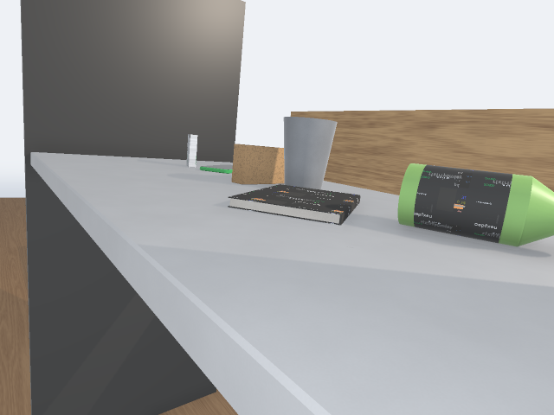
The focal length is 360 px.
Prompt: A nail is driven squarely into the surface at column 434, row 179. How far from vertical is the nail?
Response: Around 51°.

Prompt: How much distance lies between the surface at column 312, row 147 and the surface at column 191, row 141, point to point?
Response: Around 0.345 meters.

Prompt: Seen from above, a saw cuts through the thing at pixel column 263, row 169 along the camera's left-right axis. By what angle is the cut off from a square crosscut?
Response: Around 42°.

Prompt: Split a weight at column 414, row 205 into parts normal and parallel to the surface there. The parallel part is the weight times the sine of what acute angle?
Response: Around 78°.

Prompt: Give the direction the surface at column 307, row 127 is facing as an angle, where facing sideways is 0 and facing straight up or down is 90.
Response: Around 6°.

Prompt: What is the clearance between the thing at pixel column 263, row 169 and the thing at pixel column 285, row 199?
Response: Around 0.069 meters.

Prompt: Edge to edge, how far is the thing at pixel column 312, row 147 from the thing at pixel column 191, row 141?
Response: Around 0.272 meters.

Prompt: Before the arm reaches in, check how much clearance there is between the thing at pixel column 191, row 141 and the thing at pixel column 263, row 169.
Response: Around 0.214 meters.

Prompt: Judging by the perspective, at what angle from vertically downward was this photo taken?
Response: Around 80°.

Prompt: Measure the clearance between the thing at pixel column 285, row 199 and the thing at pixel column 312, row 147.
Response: Around 0.020 meters.

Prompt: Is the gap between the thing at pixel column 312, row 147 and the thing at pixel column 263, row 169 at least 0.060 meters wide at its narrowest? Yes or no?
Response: No.

